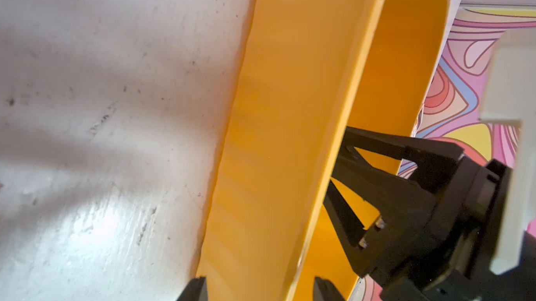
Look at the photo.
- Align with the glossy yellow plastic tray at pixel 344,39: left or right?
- right
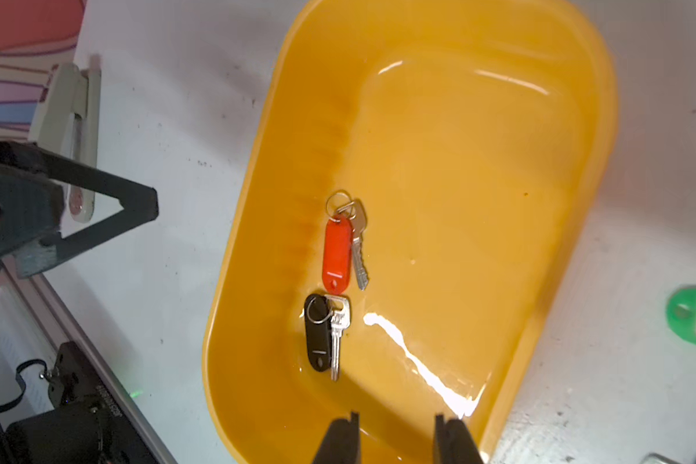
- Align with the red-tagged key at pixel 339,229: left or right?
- left
